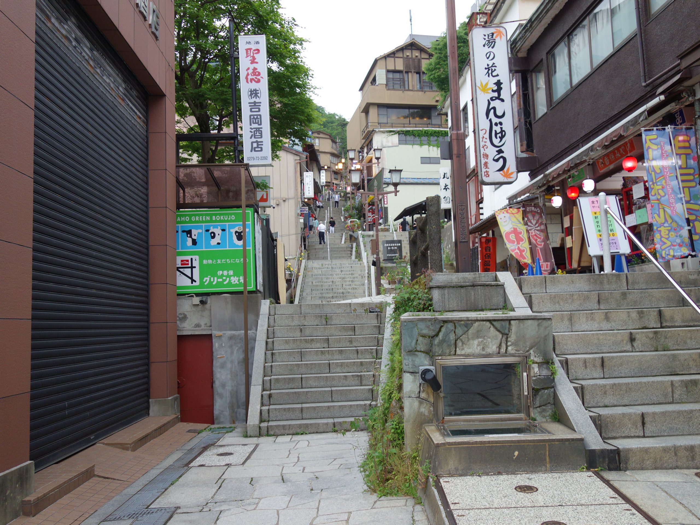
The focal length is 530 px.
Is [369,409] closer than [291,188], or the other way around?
[369,409]

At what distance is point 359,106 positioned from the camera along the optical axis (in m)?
56.0

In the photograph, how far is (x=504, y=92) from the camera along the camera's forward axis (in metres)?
13.0

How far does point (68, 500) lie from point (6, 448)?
982 millimetres

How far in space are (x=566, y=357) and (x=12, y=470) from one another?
18.6 feet

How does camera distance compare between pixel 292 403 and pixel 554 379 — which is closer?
pixel 554 379

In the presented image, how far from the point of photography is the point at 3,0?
5.23 m

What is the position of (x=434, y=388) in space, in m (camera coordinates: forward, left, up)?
(5.22, -0.83, -1.26)

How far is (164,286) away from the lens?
399 inches

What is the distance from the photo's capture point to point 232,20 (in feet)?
47.1

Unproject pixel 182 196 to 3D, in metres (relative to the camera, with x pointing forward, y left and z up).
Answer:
(11.61, 3.70, 1.46)

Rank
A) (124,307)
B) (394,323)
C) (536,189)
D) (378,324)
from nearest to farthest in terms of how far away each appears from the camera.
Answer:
(394,323)
(124,307)
(378,324)
(536,189)

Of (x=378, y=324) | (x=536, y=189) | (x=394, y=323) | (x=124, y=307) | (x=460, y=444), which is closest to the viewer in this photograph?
(x=460, y=444)

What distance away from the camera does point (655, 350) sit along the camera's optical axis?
20.0ft

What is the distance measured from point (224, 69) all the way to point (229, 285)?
35.6ft

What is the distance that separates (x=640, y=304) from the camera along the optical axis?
6.86 m

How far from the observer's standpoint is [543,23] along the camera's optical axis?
1470 cm

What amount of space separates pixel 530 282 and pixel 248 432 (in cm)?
516

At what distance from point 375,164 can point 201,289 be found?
73.2ft

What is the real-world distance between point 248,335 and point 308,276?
42.0ft

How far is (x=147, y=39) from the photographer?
9680 millimetres

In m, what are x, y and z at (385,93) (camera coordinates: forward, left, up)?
(49.91, -3.33, 16.02)

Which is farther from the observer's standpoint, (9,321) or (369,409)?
(369,409)
